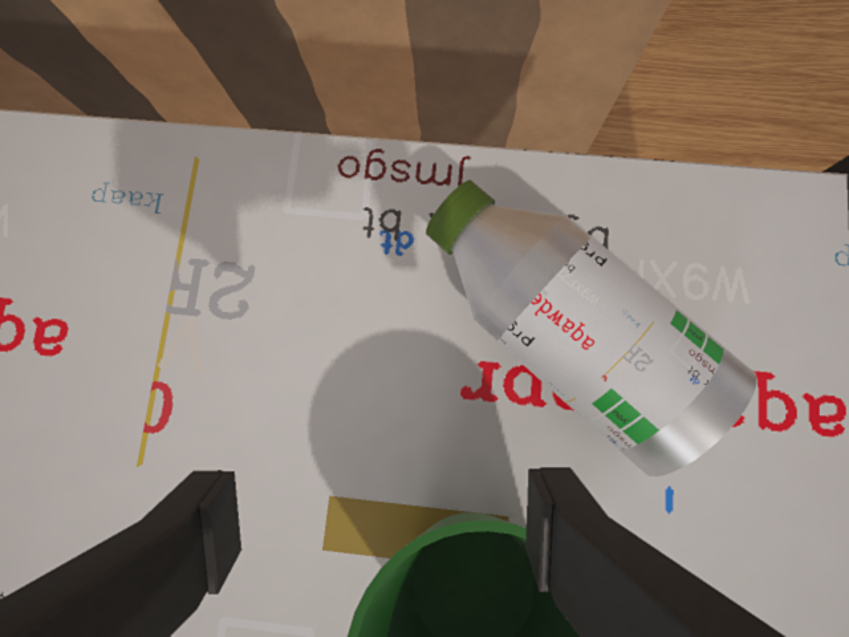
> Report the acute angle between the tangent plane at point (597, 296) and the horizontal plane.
6°.
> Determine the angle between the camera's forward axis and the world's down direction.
10°.
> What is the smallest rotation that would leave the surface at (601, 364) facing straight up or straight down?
30°.
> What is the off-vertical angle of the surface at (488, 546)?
90°.
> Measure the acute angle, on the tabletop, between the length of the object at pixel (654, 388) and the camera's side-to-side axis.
43°.
